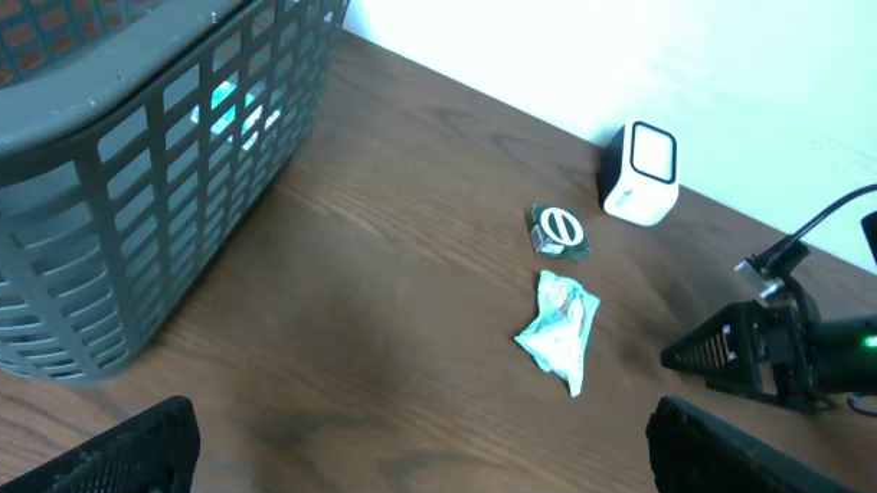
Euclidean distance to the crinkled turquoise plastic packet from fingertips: 37 cm
